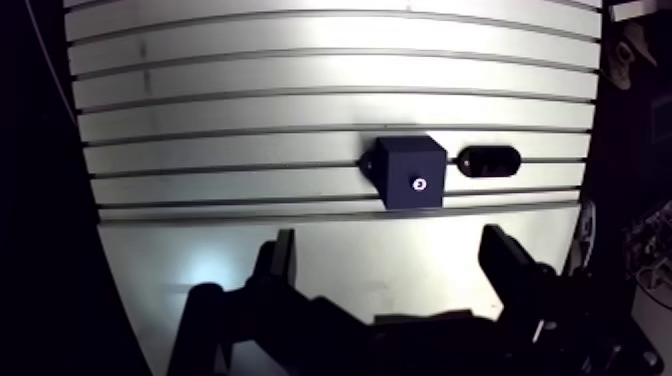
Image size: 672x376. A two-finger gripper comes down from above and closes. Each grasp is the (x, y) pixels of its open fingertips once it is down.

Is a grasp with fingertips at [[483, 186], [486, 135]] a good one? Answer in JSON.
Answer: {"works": true}

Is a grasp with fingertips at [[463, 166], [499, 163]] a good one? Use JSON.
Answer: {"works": false, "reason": "too_narrow"}

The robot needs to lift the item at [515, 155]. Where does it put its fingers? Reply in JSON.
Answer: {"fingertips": [[480, 183], [503, 138]]}

